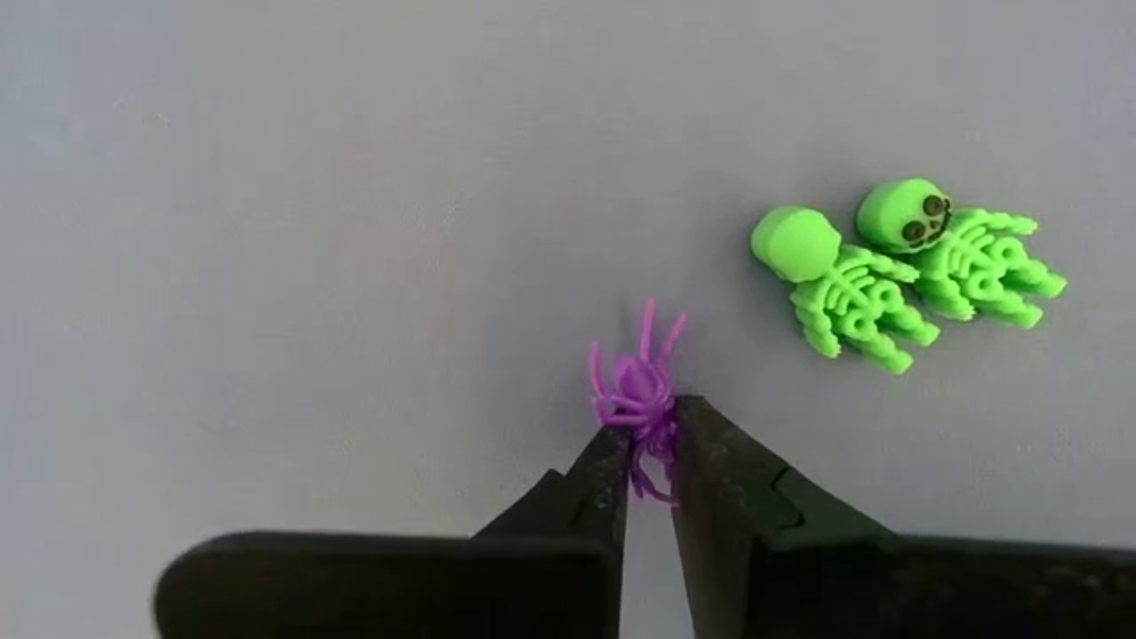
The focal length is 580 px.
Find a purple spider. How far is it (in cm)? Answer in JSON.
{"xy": [636, 405], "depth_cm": 10.3}
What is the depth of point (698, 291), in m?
0.106
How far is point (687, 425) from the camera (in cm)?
9.0
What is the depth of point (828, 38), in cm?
9.8
